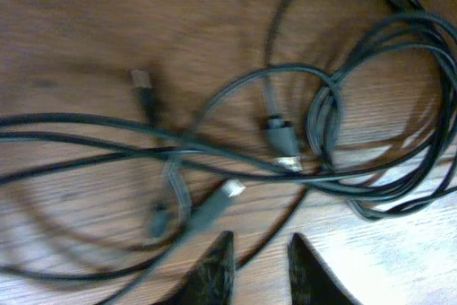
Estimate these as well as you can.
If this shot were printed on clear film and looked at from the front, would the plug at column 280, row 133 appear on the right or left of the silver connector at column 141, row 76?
Right.

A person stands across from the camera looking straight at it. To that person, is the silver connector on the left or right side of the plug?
Right.

